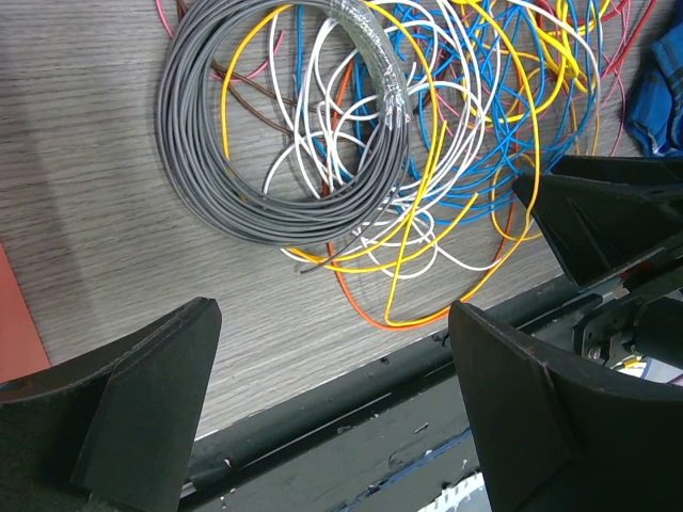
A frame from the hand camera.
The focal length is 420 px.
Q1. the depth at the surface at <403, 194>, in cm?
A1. Somewhere near 24.2 centimetres.

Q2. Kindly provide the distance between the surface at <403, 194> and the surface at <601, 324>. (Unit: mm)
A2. Roughly 271 millimetres.

